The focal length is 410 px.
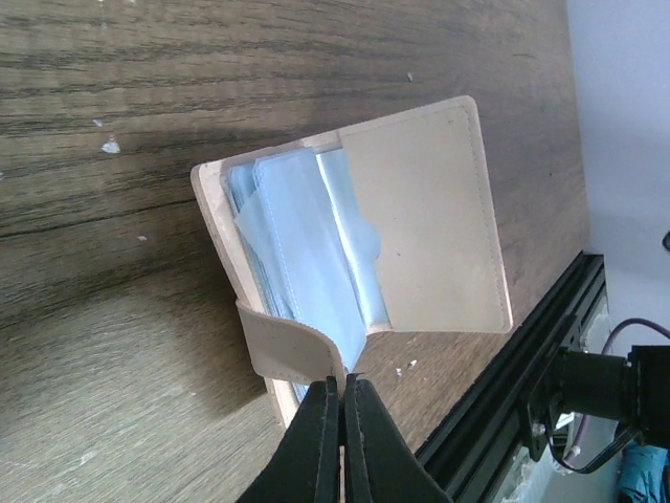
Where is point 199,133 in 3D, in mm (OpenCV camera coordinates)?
(-53, -46, 153)

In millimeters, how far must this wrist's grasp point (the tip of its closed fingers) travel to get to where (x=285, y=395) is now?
69

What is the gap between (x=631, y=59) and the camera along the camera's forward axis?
22.00 inches

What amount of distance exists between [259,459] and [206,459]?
0.99 inches

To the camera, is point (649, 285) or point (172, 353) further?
point (649, 285)

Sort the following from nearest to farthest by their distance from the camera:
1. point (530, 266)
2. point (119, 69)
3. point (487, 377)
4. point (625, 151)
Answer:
point (119, 69), point (487, 377), point (530, 266), point (625, 151)

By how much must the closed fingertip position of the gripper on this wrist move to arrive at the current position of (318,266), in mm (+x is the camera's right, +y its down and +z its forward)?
(-8, -30, 60)

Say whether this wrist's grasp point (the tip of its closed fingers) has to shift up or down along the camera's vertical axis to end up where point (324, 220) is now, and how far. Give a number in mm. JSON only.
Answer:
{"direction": "up", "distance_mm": 48}

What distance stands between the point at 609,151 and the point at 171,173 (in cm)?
66.5

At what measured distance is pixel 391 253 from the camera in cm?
17.2

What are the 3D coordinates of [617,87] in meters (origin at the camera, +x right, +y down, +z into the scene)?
(0.396, -0.238, 0.577)

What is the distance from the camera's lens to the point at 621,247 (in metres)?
0.64

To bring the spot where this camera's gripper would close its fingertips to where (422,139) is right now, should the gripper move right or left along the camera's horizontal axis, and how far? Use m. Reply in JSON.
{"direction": "right", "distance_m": 0.030}

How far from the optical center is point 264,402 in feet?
0.56

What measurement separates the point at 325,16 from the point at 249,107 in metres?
0.07

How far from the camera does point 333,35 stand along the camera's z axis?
0.21 metres

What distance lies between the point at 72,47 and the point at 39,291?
0.243 feet

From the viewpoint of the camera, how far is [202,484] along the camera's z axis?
0.15 m

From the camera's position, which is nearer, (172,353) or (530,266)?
(172,353)

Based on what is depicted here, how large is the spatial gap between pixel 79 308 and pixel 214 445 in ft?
0.23

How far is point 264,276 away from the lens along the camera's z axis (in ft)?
0.43

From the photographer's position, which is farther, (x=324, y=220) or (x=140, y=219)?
(x=324, y=220)

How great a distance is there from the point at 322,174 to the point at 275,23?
3.03 inches

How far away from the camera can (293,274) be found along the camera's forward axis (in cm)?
14.3

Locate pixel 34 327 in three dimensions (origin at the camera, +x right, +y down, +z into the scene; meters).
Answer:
(-0.086, 0.020, 0.114)

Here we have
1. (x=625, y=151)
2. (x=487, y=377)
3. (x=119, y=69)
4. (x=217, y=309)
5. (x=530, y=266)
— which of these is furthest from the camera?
(x=625, y=151)

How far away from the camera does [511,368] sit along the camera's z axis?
370 millimetres
